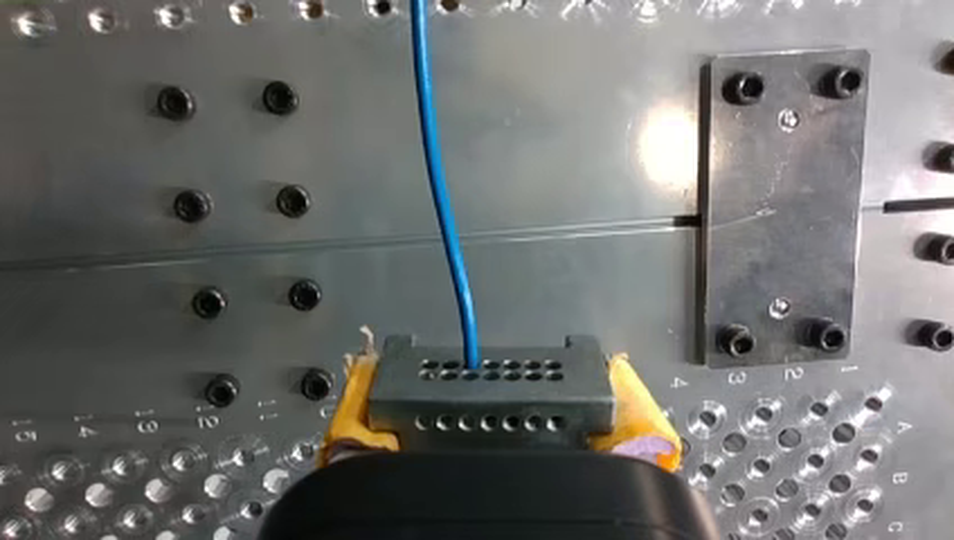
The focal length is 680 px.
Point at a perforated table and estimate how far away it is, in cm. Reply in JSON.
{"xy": [111, 280], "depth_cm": 21.4}
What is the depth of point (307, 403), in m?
0.228
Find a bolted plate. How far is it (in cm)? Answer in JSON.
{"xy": [781, 208], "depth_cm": 21.7}
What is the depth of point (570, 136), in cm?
21.2
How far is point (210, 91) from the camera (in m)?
0.202
